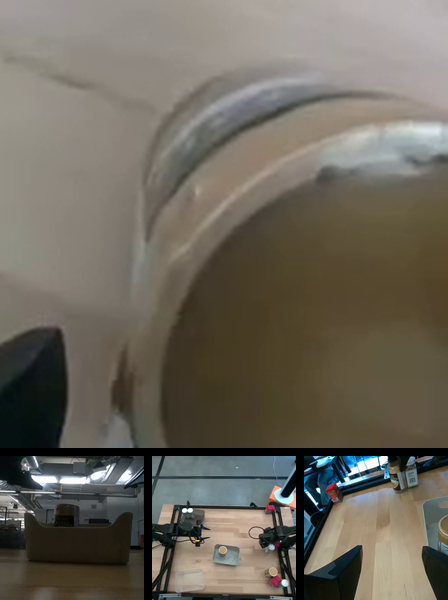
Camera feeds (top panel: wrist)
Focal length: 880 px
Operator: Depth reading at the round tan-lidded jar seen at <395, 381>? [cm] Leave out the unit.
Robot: 10.1
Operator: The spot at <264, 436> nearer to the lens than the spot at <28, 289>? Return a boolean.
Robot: True
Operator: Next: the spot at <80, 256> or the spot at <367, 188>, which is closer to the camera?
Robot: spot at <367, 188>
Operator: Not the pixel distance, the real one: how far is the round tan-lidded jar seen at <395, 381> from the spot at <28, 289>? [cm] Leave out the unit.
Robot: 12.5
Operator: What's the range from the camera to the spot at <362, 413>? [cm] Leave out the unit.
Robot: 10.1
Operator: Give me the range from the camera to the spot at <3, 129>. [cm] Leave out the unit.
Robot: 19.8
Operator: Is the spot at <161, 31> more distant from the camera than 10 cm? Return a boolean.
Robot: True
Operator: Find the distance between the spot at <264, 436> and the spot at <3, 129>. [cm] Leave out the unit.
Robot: 12.0
